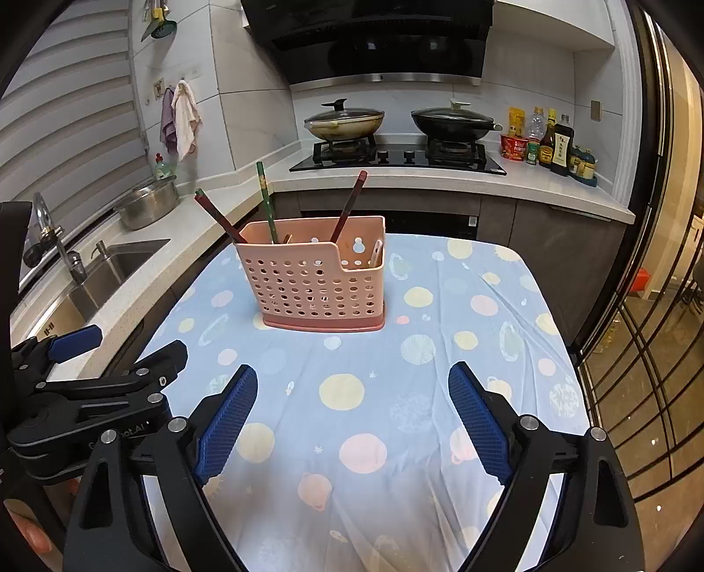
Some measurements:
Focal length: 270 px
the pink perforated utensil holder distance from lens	12.5 inches.
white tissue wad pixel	Not in the image.
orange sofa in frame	No.
